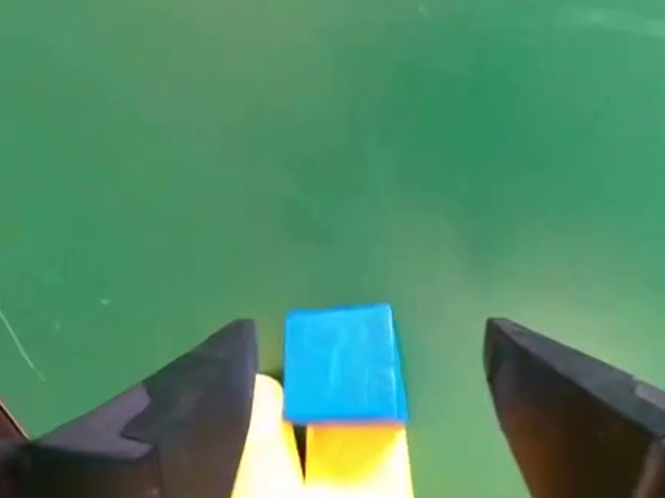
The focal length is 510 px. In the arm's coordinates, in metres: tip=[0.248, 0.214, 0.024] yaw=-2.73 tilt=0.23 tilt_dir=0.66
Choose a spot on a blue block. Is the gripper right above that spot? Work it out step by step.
Blue block: pixel (344, 388)
Going straight down, the gripper lands at: (395, 273)
Offset right in the picture ≈ -0.010 m
Offset up in the picture ≈ -0.023 m
Picture right, in the arm's axes = (cos(yaw), sin(yaw)) = (cos(-2.73), sin(-2.73)) = (-0.916, -0.400)
Picture up, in the arm's axes = (-sin(yaw), cos(yaw)) = (0.400, -0.916)
Move = offset right × picture right + offset up × picture up = -0.010 × (-0.916, -0.400) + (-0.023) × (0.400, -0.916) = (0.000, 0.025) m
Goal = tip + move = (0.248, 0.214) + (0.000, 0.025) = (0.248, 0.239) m
Length of the move = √(0.000² + 0.025²) = 0.025 m
Lined up (within 0.02 m)? 0.025 ≥ 0.02, so no
